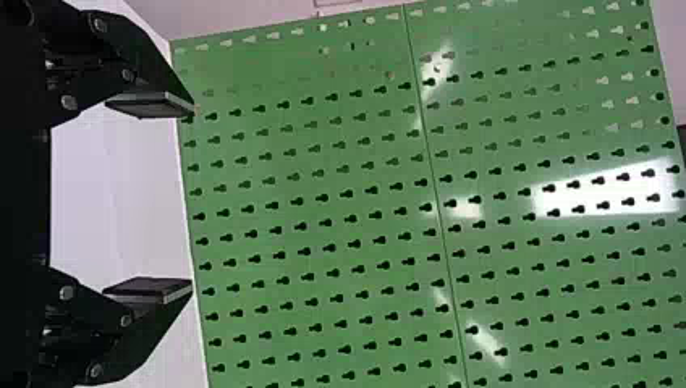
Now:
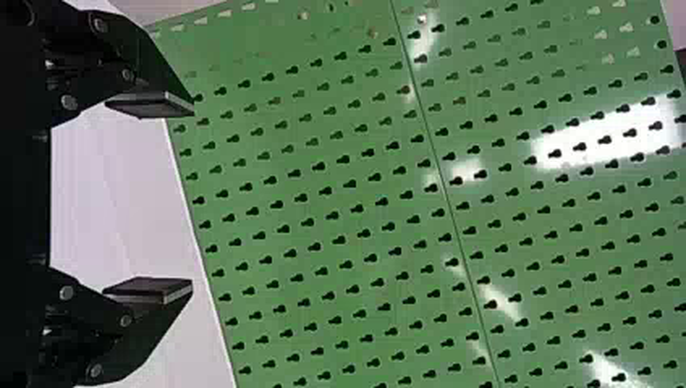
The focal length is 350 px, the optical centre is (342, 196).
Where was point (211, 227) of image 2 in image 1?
[208, 243]
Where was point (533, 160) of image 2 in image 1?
[531, 216]
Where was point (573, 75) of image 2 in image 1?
[578, 138]
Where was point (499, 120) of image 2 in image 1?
[502, 174]
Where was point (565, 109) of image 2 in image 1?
[568, 169]
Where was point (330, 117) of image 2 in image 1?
[339, 150]
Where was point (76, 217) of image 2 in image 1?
[79, 225]
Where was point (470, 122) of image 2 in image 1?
[474, 172]
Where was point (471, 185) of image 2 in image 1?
[469, 233]
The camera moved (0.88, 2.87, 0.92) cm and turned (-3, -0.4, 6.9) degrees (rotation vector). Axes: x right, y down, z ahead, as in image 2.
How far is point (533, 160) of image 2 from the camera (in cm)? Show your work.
In image 1: (531, 216)
Lens distortion: small
With the camera's turn undone = (531, 216) rotated by (3, 0.4, -6.9) degrees = (534, 175)
Disparity in y = 175 - 160 = 15 px
Pixels from centre = 175 - 196 = -21 px
Depth = (focal length * move down - pixels from centre * move ahead) / disparity = (350 * 2.87 - (-21) * 0.92) / 15 = (1004.5 - (-19.32)) / 15 = 1023.82 / 15 = 68.3 cm
